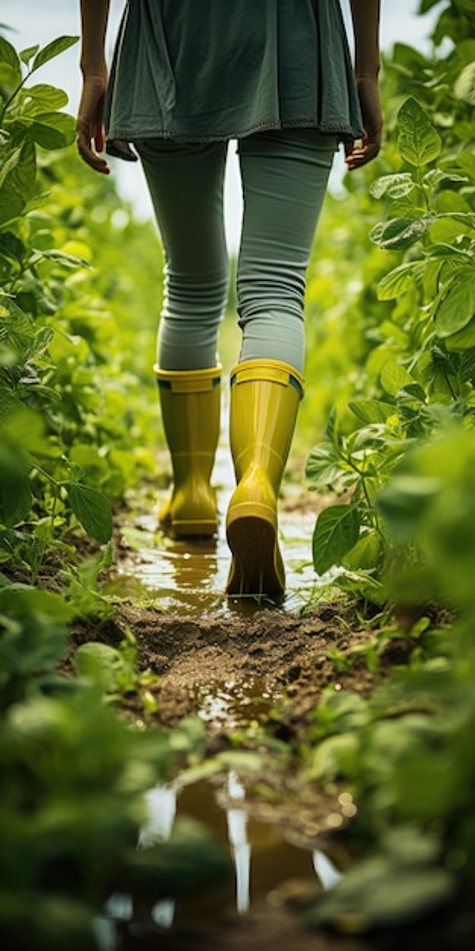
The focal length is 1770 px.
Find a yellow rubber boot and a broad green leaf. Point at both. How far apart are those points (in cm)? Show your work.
Yellow rubber boot: at (260, 470), depth: about 253.9 cm
Broad green leaf: at (383, 895), depth: about 159.1 cm
Offset across the image: about 39.7 cm
Depth offset = 253.9 - 159.1 = 94.8 cm
Distance = sqrt(offset across the image^2 + depth offset^2) = sqrt(39.7^2 + 94.8^2) = 102.8 cm
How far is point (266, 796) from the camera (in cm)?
186.7
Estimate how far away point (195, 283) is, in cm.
303.1
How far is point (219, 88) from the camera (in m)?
2.616
